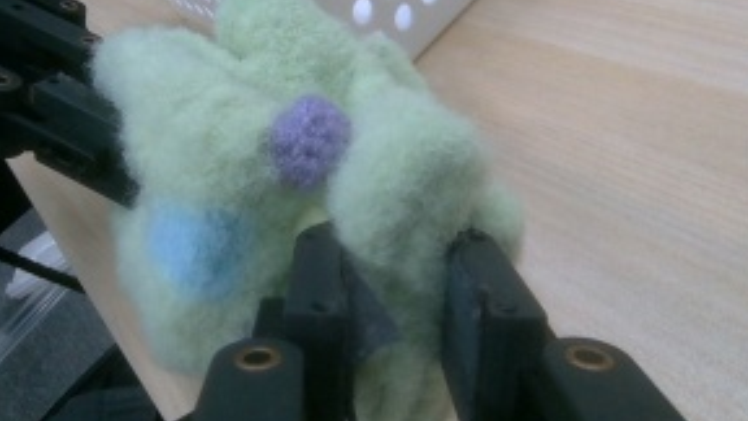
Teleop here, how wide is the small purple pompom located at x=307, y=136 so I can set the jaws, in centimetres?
Somewhere near 1.2 centimetres.
